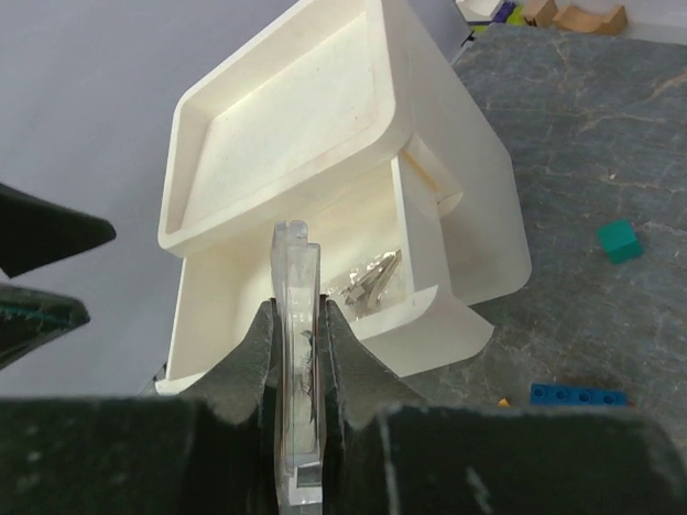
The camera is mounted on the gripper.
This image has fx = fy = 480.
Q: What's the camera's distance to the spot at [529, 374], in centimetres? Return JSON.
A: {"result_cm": 43.8}
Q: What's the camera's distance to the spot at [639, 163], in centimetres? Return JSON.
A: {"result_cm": 46.7}
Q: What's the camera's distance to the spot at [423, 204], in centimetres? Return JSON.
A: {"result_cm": 34.2}
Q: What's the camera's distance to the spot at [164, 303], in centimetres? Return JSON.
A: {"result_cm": 74.9}
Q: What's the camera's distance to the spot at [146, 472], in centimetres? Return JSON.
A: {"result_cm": 3.0}
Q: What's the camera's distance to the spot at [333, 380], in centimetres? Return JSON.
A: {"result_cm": 8.6}
